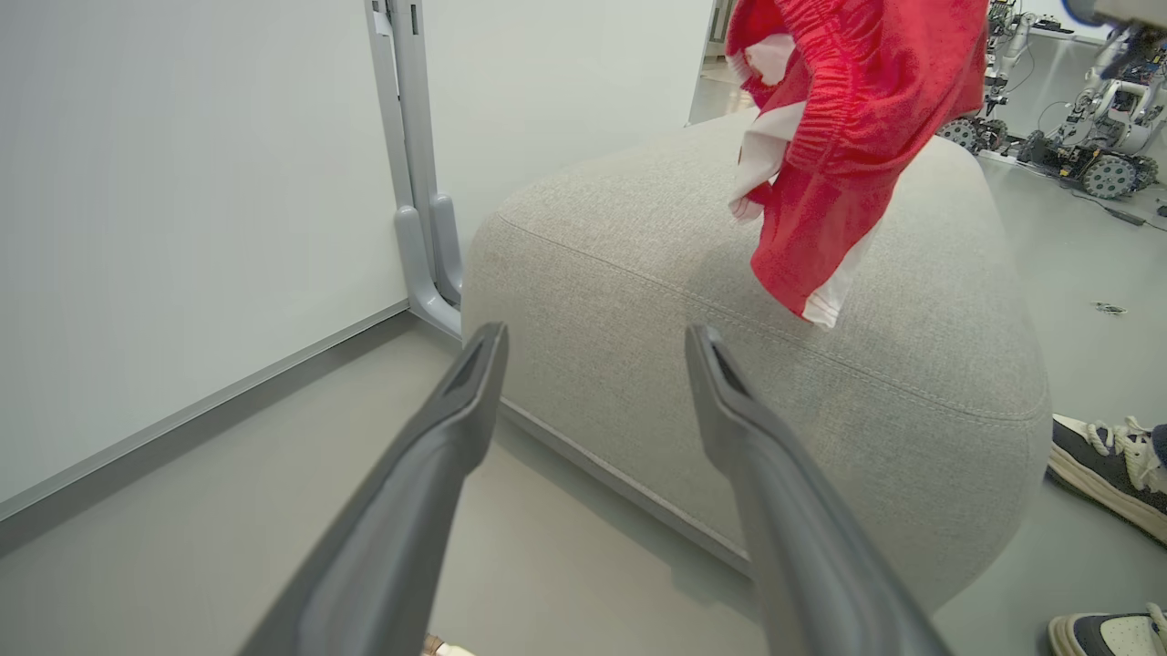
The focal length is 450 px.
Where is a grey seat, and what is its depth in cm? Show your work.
Pixel: (609, 258)
Opposite edges: (466, 267), (1048, 400)
Span in pixels = √((1048 - 466)² + (400 - 267)²) = 597 px
Physical span ≈ 51.7 cm
Depth = focal length × physical span / span in pixels = 450 × 51.7 / 597 = 39.0 cm
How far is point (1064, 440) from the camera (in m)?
0.681
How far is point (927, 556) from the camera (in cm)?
31.8
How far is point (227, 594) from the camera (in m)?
0.435
